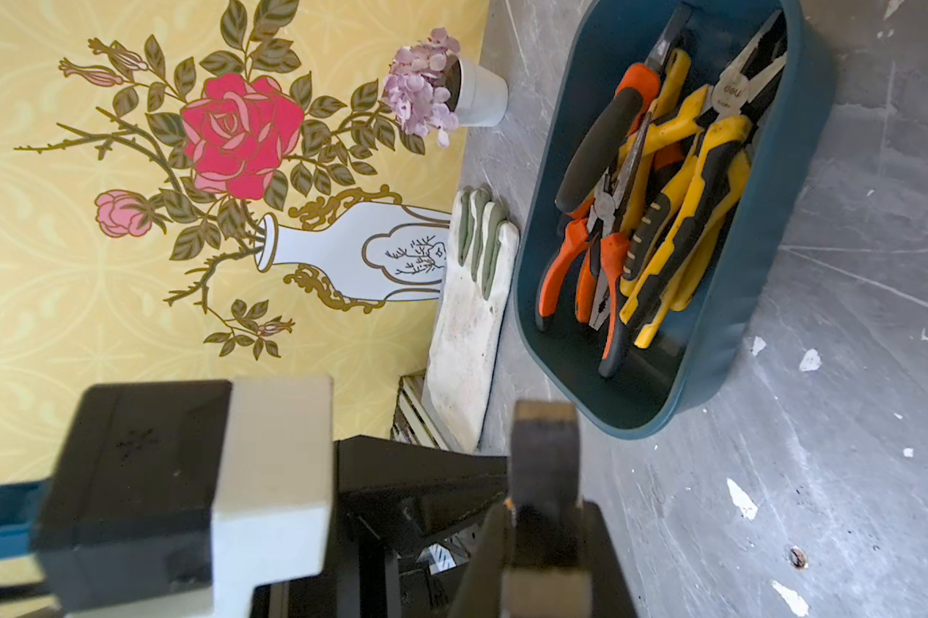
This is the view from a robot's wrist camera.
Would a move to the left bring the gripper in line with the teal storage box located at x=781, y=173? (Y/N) N
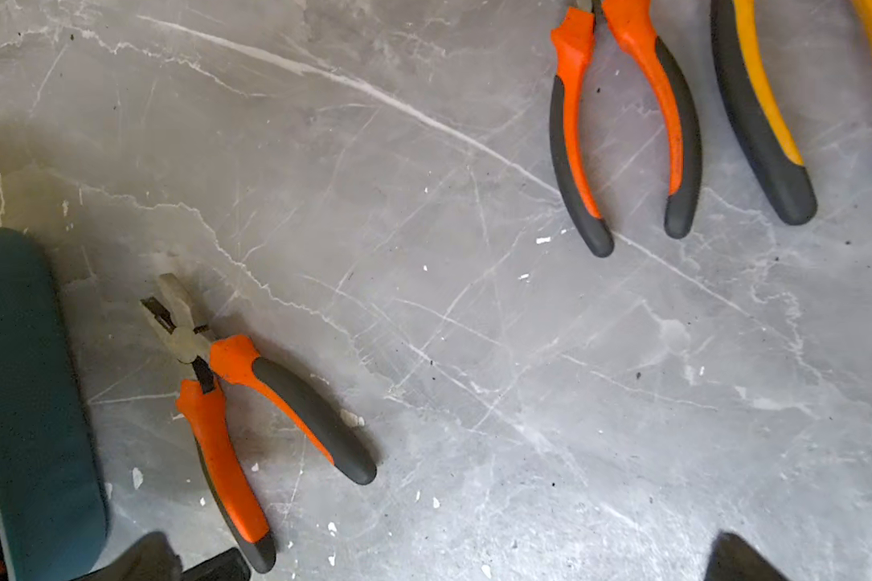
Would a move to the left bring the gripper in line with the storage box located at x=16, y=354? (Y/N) Y
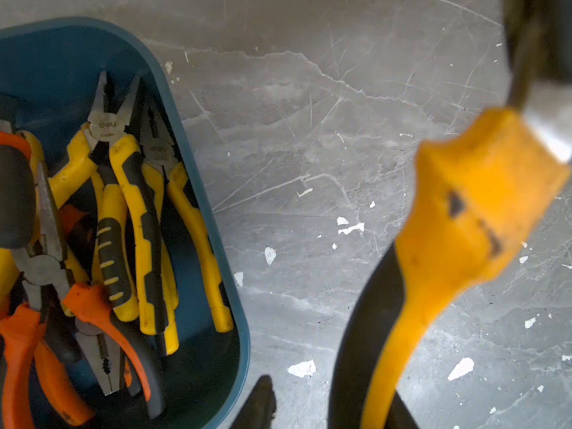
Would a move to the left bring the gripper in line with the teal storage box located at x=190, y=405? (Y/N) Y
